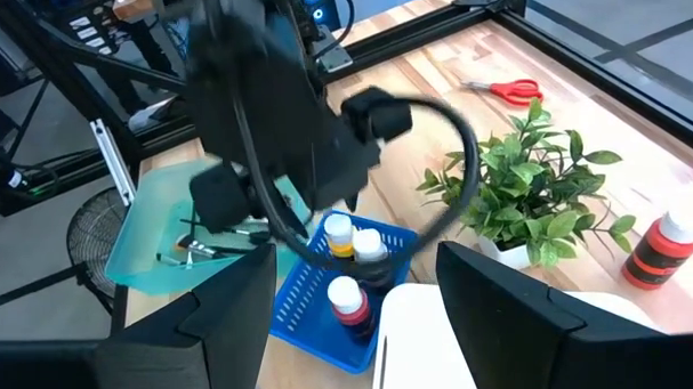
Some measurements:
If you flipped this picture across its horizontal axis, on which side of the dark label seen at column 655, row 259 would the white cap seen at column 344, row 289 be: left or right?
left

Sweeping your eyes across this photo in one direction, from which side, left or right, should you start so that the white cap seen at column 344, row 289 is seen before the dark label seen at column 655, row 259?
left

